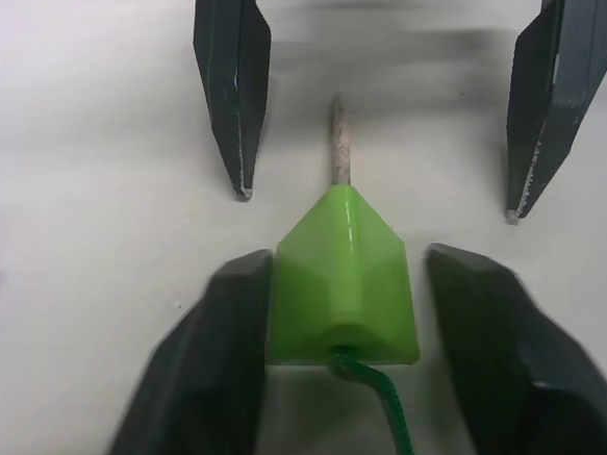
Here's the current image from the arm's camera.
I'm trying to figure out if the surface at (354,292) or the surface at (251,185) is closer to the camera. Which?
The surface at (354,292) is closest.

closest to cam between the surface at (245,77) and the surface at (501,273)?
Pretty sure it's the surface at (501,273).

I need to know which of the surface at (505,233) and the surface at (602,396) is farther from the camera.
It would be the surface at (505,233).

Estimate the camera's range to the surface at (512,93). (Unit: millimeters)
Looks like 101 millimeters.

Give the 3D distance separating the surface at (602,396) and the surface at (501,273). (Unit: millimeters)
Just about 24 millimeters.

